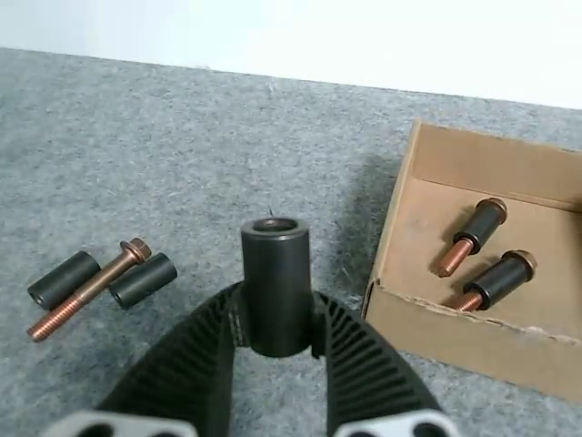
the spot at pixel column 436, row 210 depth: 29cm
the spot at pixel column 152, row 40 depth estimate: 44cm
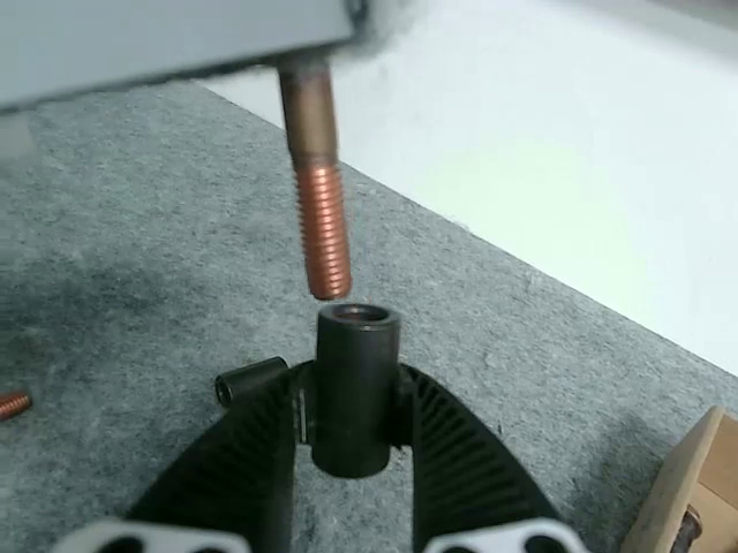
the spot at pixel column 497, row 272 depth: 45cm
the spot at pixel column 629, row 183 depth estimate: 41cm
